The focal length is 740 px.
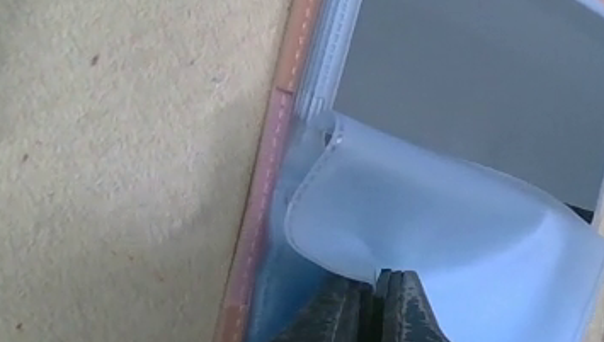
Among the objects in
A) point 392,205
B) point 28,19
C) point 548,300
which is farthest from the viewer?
point 548,300

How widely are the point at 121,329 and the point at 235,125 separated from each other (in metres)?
0.043

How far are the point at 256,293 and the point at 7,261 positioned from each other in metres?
0.044

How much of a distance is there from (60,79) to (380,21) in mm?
64

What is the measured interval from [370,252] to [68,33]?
7.0 centimetres

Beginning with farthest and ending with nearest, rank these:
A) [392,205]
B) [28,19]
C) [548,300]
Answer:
[548,300] → [392,205] → [28,19]

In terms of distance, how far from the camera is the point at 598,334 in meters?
0.205

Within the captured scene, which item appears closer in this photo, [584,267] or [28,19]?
[28,19]

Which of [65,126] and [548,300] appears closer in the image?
[65,126]

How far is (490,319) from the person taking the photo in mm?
167

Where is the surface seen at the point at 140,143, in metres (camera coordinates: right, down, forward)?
(-0.028, -0.005, 0.137)

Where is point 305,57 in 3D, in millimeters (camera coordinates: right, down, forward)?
(1, -23, 151)

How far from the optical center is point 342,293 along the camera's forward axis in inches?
4.82

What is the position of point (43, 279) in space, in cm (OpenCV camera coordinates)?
(-4.2, 1.8, 13.0)

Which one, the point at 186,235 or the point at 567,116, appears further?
the point at 567,116

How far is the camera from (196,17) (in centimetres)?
14.1

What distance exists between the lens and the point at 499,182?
0.166 metres

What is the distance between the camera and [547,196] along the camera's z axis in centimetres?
18.0

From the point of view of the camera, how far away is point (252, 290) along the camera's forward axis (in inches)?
5.81

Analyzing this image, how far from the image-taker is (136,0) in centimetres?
13.5

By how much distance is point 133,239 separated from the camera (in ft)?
0.450

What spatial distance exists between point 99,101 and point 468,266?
0.277 ft

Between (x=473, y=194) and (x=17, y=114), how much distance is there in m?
0.091
